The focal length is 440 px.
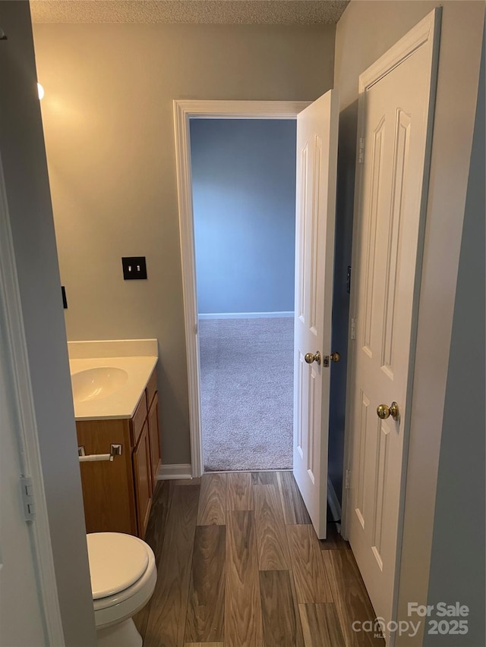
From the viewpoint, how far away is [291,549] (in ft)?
7.12

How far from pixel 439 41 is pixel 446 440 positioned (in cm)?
105

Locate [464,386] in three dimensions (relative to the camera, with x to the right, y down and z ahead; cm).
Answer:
(55, 16, 111)

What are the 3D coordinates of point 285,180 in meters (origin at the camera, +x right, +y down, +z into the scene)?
(0.57, -1.90, 5.86)

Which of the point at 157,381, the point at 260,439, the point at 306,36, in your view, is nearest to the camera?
the point at 306,36

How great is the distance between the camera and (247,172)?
5816 mm

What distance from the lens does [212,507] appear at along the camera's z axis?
98.3 inches

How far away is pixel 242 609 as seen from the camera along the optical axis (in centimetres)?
185

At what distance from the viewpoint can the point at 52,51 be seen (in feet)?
7.23

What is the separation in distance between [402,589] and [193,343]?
159 cm

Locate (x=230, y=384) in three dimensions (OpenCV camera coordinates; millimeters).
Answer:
(-119, 579, 4215)

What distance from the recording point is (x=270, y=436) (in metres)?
3.24

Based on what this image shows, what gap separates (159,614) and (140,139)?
2.26m

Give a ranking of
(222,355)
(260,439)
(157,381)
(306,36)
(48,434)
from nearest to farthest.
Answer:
(48,434)
(306,36)
(157,381)
(260,439)
(222,355)

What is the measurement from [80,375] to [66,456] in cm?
144

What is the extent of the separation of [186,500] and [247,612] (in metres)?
0.83

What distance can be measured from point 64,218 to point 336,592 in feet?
7.51

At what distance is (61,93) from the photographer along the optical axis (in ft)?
7.41

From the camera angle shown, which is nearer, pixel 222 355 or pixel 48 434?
pixel 48 434

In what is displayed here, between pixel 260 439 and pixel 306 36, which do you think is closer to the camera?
pixel 306 36

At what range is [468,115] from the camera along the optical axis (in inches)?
39.7

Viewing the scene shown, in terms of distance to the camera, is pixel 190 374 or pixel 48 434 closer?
pixel 48 434

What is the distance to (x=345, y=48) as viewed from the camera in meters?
2.07
